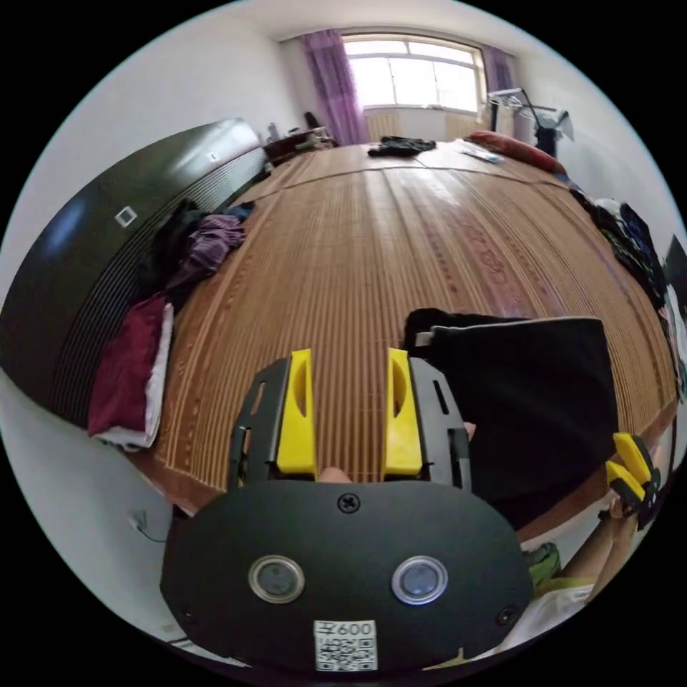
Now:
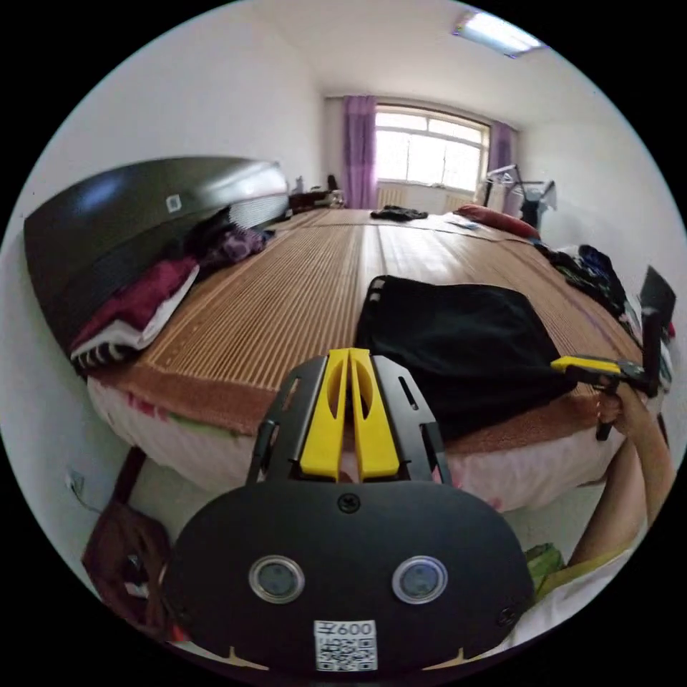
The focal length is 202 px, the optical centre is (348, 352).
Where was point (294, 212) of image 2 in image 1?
[274, 164]
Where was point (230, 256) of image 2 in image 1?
[206, 265]
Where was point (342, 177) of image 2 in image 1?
[321, 111]
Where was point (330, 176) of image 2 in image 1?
[307, 113]
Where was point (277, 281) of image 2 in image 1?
[273, 306]
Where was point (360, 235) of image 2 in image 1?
[365, 191]
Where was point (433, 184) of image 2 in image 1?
[428, 105]
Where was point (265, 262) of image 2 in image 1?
[251, 266]
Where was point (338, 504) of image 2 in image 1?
on the gripper
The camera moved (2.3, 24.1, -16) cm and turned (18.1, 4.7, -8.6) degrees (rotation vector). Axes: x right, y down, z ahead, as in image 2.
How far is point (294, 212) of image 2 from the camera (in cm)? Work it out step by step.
Match in image 1: (274, 164)
Lens distortion: too large to triangulate
Estimated depth: about 241.4 cm
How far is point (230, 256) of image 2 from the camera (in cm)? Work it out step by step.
Match in image 1: (206, 265)
Lens distortion: too large to triangulate
Estimated depth: about 78.5 cm
